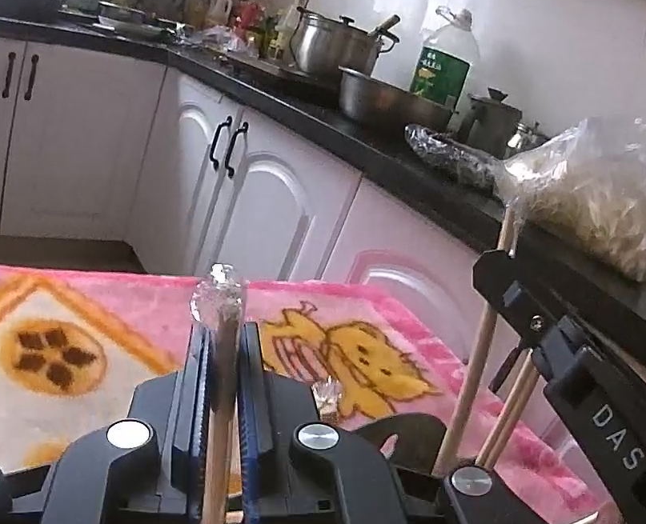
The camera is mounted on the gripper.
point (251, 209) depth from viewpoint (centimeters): 100.1
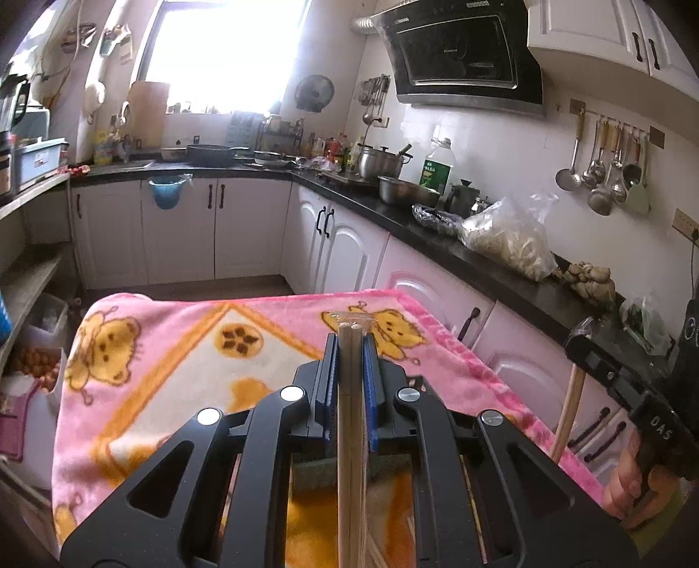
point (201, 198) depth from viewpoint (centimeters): 116.5
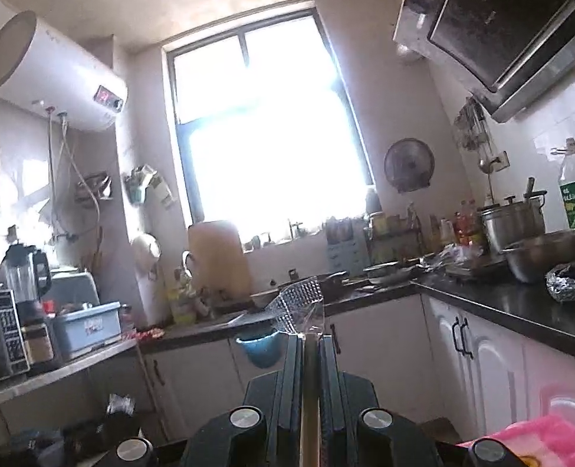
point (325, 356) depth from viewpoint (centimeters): 10.3
